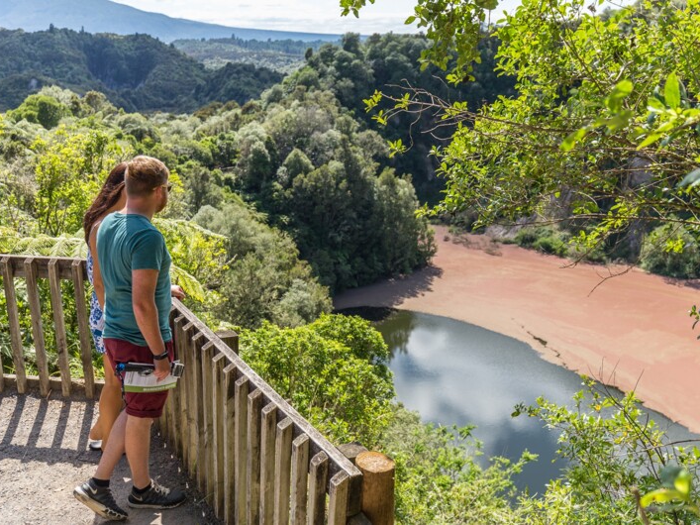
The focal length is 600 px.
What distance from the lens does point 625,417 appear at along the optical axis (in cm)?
382

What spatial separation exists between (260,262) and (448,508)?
14.2 m

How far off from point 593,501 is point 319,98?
38137 millimetres

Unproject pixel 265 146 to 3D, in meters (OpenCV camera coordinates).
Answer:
(-4.45, -6.18, 32.29)

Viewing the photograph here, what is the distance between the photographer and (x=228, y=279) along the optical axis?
59.2 feet

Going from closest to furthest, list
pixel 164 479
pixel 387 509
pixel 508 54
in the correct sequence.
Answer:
pixel 387 509
pixel 164 479
pixel 508 54

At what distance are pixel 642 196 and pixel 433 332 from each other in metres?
21.2

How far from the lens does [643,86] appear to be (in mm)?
2580

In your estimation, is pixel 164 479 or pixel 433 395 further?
pixel 433 395

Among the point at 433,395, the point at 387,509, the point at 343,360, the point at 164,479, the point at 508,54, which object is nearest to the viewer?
the point at 387,509

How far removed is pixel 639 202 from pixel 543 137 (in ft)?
1.93

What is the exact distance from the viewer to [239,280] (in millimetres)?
18189

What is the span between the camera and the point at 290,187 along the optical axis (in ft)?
101

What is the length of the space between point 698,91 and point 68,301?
511cm

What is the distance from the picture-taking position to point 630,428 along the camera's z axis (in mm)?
3730

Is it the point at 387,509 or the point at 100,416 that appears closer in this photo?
the point at 387,509

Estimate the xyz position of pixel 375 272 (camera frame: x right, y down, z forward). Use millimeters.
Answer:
(1295, 519, 30207)

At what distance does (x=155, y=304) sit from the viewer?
2398 mm

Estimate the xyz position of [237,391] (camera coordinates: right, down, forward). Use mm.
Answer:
(-432, 496, 2339)

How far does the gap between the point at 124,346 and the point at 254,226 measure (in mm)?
20655

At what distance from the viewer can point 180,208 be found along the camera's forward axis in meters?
17.9

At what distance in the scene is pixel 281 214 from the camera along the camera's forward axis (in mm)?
29824

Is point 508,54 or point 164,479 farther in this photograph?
point 508,54
